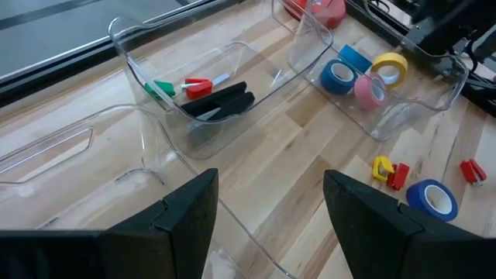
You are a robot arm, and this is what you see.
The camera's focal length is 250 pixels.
fingertip distance (the black stapler at pixel 221,99):
26 cm
